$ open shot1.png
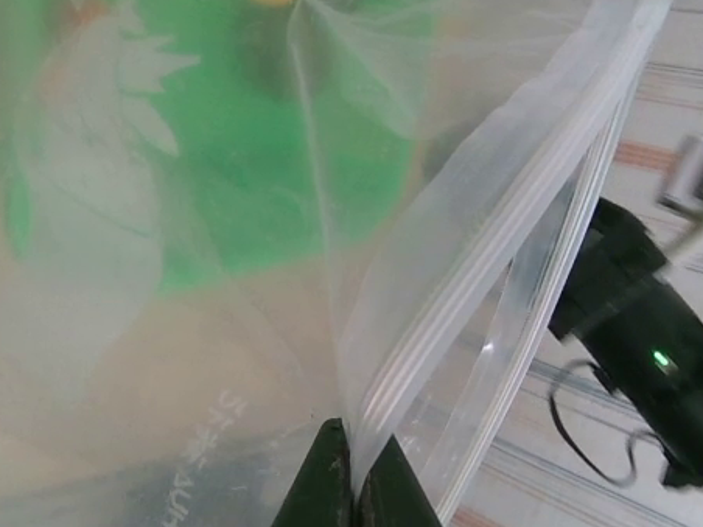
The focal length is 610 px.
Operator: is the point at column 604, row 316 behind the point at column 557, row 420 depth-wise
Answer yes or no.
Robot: No
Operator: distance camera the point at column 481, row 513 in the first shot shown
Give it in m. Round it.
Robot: 0.81m
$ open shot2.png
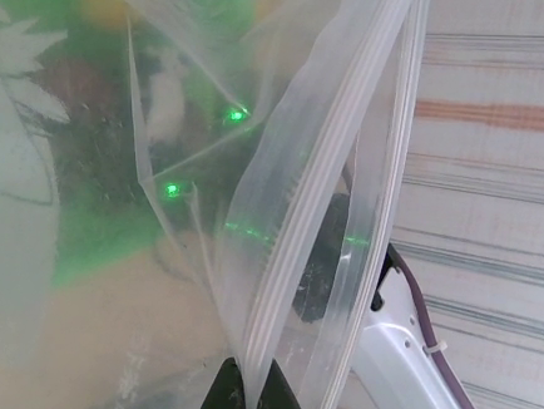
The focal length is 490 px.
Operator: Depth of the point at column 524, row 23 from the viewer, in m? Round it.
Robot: 0.75m
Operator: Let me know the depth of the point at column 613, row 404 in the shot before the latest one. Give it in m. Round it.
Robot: 0.75m
